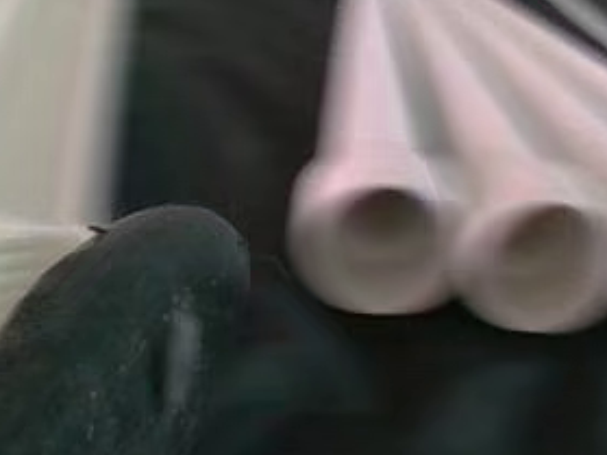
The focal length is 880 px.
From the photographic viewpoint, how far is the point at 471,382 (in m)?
0.235

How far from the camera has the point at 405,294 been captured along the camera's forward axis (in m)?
0.243

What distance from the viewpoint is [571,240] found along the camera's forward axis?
0.793ft

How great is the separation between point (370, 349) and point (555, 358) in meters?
0.053

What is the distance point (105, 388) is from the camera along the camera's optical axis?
0.069 m

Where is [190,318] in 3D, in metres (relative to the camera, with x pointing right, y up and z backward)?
(-0.010, -0.008, -0.085)

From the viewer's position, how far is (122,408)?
0.072m

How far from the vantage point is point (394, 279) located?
0.806 ft

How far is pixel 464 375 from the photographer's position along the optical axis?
23.8 centimetres

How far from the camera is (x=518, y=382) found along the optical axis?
23.7 cm

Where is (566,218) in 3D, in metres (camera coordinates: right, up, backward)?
(0.075, 0.002, -0.243)

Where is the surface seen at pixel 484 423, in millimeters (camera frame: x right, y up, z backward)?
(46, -49, -223)

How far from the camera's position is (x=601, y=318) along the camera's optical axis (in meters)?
0.246

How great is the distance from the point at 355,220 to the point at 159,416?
0.172 metres
